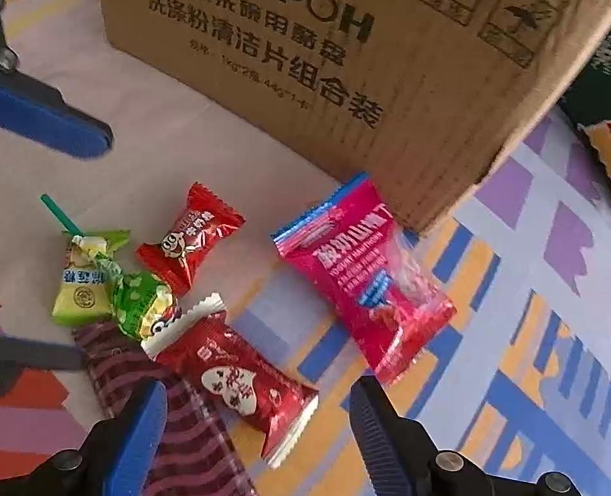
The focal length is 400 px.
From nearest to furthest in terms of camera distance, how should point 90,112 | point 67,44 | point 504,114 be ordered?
point 504,114 → point 90,112 → point 67,44

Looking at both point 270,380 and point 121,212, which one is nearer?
point 270,380

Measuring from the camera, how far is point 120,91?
200 mm

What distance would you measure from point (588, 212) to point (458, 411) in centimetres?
19.2

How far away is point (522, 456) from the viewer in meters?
0.153

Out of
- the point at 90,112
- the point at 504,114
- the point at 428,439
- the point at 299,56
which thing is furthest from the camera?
the point at 90,112

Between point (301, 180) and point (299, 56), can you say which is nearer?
point (299, 56)

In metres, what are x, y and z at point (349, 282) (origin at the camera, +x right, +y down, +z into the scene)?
(0.017, 0.013, 0.147)

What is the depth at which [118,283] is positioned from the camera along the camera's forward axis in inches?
5.09

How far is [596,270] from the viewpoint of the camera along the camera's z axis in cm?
21.7

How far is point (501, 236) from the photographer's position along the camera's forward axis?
0.208 meters

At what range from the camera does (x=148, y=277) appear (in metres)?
0.130

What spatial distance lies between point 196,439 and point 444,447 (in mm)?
105

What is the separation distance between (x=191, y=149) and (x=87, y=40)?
0.136 m

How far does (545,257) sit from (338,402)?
155 mm

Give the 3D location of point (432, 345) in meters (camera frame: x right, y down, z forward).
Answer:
(0.058, 0.043, 0.170)

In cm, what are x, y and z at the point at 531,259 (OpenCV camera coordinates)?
(13.3, 0.4, 20.6)

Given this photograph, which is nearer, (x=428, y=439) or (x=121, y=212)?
(x=428, y=439)

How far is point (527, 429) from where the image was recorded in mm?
160

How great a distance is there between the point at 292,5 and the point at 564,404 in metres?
0.229

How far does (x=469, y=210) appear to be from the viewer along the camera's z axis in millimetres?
210

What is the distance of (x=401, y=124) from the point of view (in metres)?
0.143

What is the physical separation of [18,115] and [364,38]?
11.5cm
